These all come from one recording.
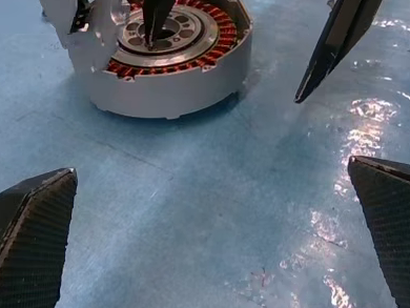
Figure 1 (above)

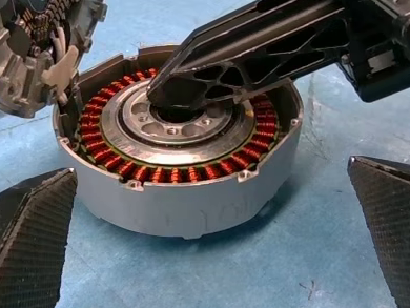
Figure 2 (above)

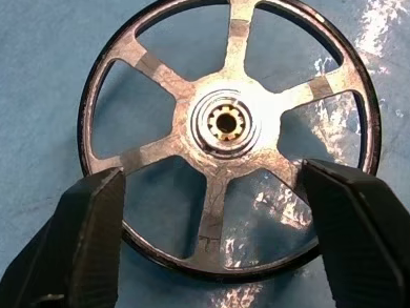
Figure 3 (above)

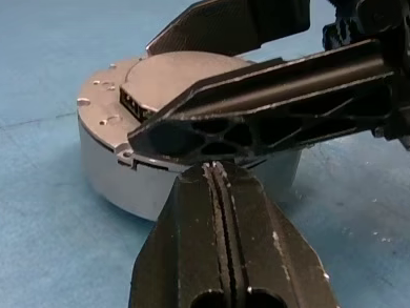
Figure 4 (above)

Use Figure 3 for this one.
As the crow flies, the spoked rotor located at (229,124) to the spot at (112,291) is 2.1in.
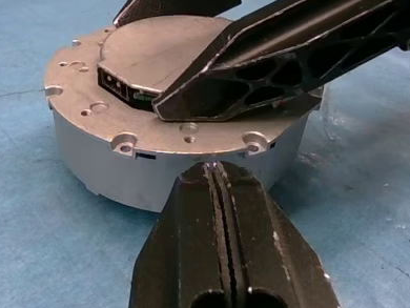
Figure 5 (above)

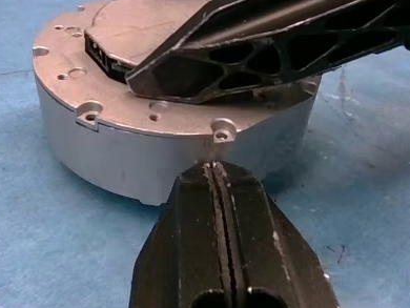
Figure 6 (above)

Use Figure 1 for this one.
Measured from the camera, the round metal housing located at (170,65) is 7.5in away.
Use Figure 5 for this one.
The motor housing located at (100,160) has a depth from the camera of 4.9in.
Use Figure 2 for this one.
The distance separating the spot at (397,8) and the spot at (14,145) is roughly 6.5in.
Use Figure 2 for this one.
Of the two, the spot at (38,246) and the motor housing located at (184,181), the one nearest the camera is the spot at (38,246).
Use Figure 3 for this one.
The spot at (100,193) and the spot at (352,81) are 3.0in apart.
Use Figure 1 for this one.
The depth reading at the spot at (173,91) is 7.2in.
